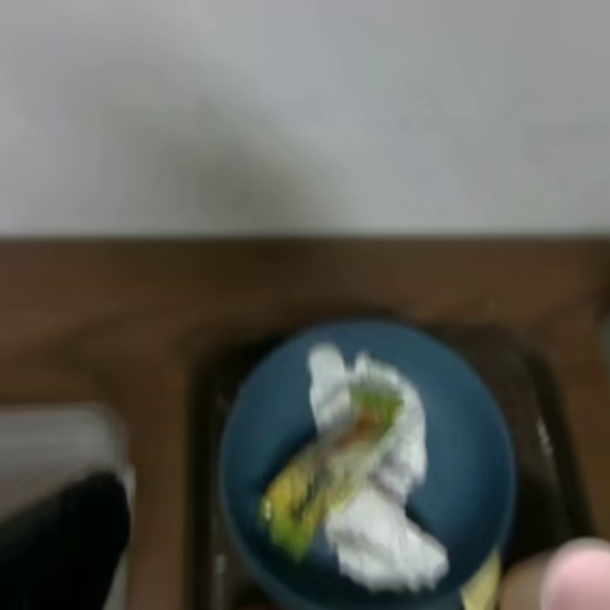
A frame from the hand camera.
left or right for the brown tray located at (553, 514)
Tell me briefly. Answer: My answer: right.
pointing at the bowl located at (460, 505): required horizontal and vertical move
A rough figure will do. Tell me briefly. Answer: 6cm right and 24cm down in the gripper's frame.
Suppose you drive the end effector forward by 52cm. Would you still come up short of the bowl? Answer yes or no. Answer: no
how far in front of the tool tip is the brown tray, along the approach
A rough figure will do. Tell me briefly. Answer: About 25cm, forward only.
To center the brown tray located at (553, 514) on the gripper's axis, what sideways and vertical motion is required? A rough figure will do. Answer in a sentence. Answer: It's 14cm right and 27cm down.
